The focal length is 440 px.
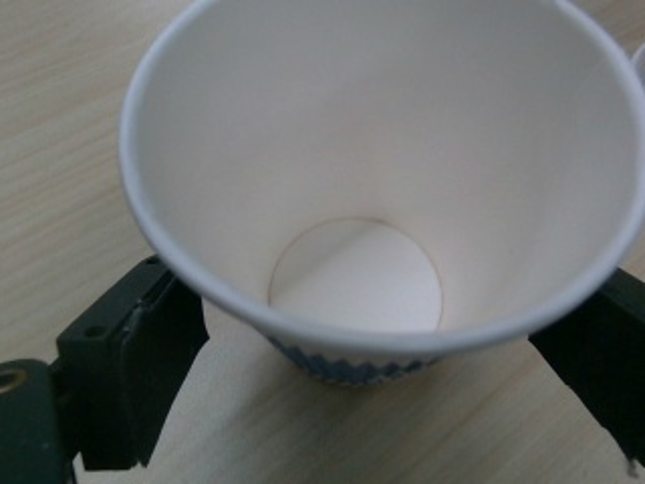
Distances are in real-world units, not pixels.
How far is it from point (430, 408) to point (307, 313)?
4.8 cm

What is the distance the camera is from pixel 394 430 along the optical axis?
13.0 cm

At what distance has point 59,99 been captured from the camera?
0.625 ft

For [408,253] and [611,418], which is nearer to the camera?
[611,418]

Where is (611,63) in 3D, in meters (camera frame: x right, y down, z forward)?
(0.057, -0.035, 0.085)

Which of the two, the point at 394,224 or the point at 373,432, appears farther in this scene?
the point at 394,224

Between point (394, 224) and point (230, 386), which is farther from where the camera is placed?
point (394, 224)

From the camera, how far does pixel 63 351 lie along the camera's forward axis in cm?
6.4

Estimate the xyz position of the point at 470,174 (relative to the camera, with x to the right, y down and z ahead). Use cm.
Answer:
(3.7, -1.7, 10.8)

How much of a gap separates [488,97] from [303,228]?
0.075m

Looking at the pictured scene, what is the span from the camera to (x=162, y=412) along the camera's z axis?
77 millimetres

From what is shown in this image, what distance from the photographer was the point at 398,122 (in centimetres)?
12.9

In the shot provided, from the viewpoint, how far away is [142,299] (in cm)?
7.4

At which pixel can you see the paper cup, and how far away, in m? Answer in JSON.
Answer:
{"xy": [381, 152], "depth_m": 0.138}

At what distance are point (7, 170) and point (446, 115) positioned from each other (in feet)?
0.558

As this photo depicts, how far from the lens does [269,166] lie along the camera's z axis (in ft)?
0.424

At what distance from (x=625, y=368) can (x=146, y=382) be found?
0.254 ft

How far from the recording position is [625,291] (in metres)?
0.073
